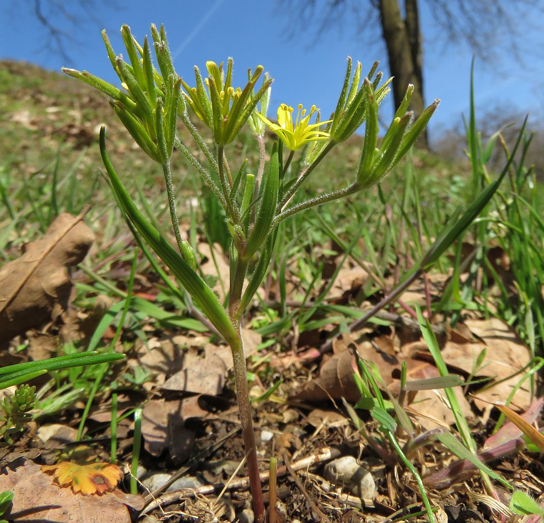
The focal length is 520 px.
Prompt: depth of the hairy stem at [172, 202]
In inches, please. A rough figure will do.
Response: 5in.

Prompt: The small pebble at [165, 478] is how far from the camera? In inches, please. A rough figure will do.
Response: 6in.

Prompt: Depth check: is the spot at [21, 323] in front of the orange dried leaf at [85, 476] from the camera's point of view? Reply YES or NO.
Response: NO.

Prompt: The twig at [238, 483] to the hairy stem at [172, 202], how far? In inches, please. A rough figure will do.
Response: 3in.

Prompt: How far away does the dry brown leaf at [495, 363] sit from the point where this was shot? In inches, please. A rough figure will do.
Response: 7in.

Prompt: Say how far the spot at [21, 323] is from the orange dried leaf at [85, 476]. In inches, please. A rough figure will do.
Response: 2in.

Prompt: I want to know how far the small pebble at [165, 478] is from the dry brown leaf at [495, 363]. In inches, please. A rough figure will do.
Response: 5in.

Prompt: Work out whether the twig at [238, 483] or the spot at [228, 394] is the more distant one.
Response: The spot at [228, 394].

